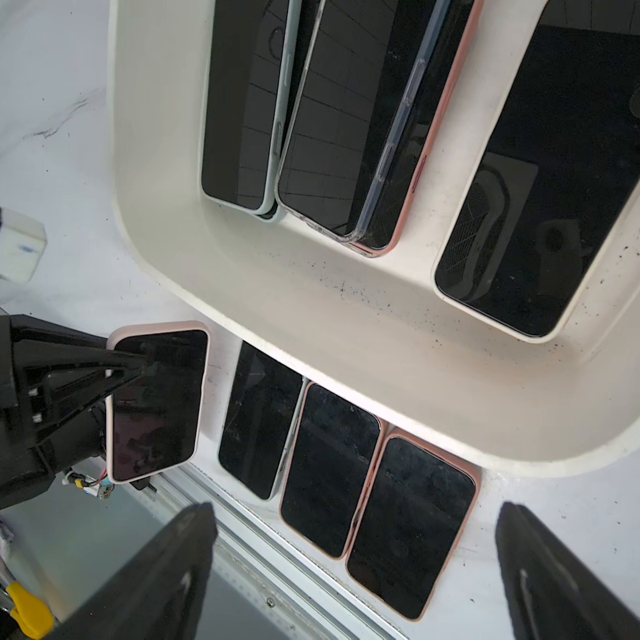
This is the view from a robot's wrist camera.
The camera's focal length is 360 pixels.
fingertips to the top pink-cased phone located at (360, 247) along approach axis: 178 mm
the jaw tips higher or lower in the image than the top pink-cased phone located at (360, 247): lower
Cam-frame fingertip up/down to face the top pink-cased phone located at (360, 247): up
